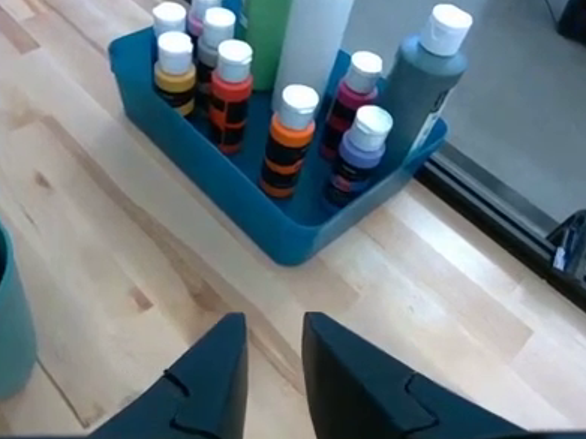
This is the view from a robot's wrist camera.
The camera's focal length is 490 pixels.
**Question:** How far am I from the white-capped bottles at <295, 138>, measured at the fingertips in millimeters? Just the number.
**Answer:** 284

